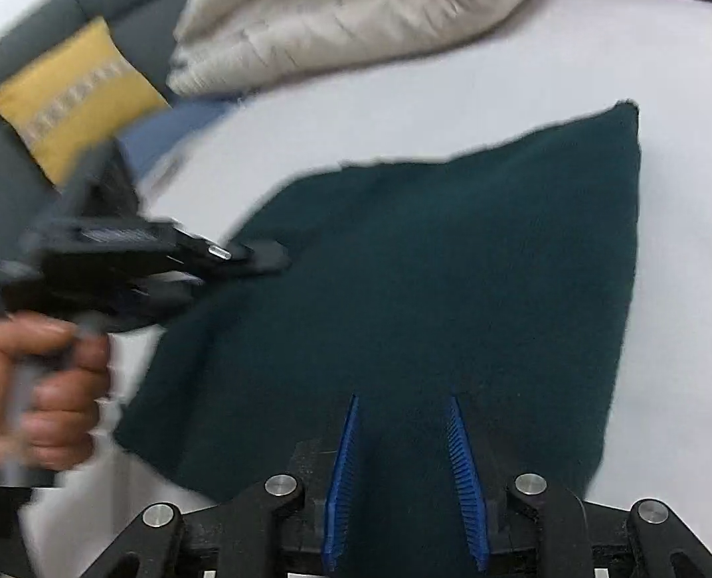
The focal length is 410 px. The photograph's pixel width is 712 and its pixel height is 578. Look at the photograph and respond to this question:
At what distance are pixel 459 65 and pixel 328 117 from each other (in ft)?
0.57

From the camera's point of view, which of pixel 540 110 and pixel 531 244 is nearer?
pixel 531 244

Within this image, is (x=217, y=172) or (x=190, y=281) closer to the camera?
(x=190, y=281)

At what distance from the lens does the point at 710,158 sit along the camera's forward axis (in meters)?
0.19

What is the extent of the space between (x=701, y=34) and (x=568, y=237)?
42.1cm

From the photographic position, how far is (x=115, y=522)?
23.5 centimetres

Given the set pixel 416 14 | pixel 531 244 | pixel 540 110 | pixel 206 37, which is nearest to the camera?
pixel 531 244

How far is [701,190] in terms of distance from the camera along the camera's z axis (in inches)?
7.17

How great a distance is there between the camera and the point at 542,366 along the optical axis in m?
0.14

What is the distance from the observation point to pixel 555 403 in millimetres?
128

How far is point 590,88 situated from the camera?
0.968 ft

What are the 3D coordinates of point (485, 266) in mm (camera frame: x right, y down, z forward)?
(56, -10, 174)

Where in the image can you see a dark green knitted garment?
(445,287)

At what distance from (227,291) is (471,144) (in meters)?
0.22

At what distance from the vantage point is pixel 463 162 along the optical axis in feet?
0.79

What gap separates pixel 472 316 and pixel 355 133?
1.054 ft

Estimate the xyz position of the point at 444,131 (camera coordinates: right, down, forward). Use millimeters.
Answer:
(76, -143, 347)

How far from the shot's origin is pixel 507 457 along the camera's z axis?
8.3 cm
